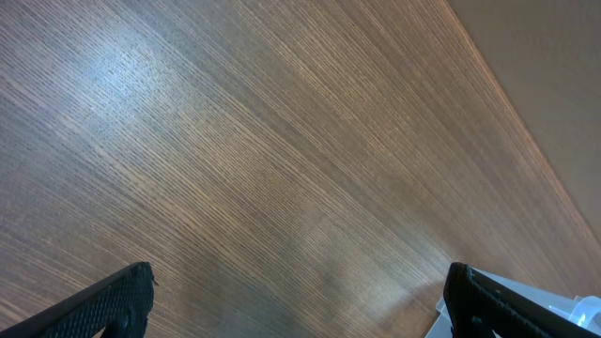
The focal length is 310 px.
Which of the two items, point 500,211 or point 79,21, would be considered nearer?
point 79,21

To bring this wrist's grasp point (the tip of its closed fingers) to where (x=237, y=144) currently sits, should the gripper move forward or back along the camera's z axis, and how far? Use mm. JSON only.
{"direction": "forward", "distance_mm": 189}

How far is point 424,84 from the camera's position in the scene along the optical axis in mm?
354

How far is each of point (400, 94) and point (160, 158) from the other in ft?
0.85

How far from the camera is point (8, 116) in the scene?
224 mm

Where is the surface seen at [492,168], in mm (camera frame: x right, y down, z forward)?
(252, -2, 401)

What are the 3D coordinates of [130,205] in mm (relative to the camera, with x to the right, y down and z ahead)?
(-145, 30, 256)

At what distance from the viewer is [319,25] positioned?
305 mm

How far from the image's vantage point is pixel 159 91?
25.8 cm

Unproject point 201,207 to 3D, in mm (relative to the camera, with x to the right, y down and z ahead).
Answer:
(-91, 34, 276)

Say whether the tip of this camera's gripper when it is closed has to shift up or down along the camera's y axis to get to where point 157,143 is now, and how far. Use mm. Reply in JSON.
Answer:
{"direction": "up", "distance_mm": 56}

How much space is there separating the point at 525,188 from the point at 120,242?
0.50 metres

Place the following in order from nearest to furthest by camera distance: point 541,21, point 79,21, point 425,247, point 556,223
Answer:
point 79,21 < point 541,21 < point 425,247 < point 556,223

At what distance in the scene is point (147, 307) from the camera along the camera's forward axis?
0.09 meters

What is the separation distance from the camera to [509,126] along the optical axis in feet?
1.33

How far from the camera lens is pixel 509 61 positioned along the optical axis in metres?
0.36

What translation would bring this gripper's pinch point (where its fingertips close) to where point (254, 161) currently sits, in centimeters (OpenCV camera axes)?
(-4.5, -4.2, 19.5)

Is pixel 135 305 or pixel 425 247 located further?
pixel 425 247

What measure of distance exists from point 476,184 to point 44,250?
457mm

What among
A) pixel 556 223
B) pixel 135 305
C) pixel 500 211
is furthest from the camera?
pixel 556 223

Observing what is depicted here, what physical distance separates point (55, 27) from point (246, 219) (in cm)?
21.5

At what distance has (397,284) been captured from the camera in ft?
1.17

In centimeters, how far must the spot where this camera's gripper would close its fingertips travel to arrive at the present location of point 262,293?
22.7

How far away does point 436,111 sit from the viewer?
362mm

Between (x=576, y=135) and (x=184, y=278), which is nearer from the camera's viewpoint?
(x=184, y=278)

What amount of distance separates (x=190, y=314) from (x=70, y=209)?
0.443ft

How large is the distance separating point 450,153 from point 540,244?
0.733ft
